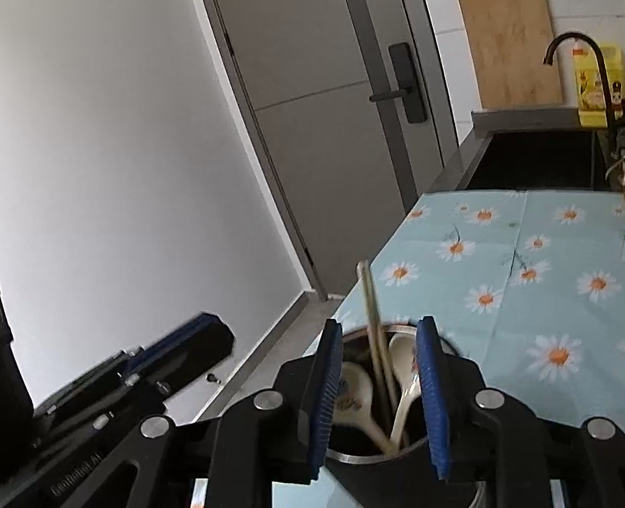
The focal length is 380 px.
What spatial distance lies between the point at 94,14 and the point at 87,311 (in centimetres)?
109.9

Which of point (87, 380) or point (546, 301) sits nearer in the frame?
point (87, 380)

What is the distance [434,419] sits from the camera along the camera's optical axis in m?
0.079

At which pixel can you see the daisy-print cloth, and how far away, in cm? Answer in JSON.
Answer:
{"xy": [533, 261], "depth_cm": 45.7}

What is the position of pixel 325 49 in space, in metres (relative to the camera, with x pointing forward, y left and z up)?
(1.204, -0.023, 0.733)

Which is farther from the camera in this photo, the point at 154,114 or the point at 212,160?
the point at 212,160

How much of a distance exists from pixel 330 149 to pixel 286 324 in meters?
0.962

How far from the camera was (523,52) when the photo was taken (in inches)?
31.77

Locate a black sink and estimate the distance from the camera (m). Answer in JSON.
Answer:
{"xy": [539, 157], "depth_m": 0.887}

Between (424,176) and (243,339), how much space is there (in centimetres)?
112.7

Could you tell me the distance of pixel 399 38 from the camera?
103.0cm

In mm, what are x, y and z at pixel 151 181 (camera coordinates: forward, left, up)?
(1362, 643, 274)

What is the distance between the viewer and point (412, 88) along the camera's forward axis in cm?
109.5

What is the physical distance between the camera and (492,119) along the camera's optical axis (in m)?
0.969

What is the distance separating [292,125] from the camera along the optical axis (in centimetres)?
149.5

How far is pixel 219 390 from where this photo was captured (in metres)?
1.643

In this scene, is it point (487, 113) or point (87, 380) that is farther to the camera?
point (487, 113)

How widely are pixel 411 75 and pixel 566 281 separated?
2.996 ft

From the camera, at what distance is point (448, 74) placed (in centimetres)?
100.2

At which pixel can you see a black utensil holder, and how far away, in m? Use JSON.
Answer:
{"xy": [411, 492], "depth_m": 0.182}
